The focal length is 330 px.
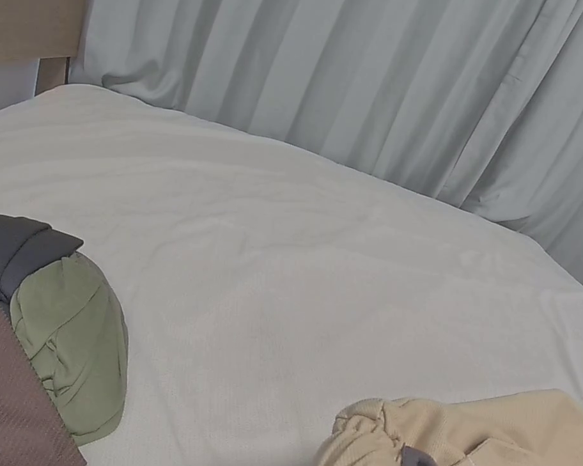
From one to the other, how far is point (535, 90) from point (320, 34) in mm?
817

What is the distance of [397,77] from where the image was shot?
1053 mm

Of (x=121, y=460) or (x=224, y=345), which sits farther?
(x=224, y=345)

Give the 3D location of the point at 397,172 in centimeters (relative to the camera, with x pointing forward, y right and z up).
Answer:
(123.9, 40.1, 24.1)

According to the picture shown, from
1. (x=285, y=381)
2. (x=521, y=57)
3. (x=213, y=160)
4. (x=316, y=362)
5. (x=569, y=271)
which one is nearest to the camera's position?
(x=285, y=381)

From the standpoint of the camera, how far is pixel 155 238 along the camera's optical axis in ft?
1.326

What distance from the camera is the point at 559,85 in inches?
38.87

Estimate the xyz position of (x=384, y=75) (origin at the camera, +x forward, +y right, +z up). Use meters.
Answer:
(1.050, 0.286, 0.541)

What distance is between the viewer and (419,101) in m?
1.095

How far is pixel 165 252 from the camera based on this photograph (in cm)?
38.4

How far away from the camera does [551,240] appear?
4.295 feet

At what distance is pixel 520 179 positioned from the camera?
46.51 inches

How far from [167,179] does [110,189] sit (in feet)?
0.349

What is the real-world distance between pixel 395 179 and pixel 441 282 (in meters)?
0.786

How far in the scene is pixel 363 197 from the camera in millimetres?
861

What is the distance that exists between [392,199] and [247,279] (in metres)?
0.696

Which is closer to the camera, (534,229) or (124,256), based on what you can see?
(124,256)

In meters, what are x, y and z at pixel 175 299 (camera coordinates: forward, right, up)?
(0.324, -0.115, -0.062)

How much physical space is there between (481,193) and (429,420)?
1399 mm

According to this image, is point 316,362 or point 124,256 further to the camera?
point 124,256

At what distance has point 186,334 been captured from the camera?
0.289 m

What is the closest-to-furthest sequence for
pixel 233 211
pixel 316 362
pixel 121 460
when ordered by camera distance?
1. pixel 121 460
2. pixel 316 362
3. pixel 233 211

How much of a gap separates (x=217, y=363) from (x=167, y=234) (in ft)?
0.673
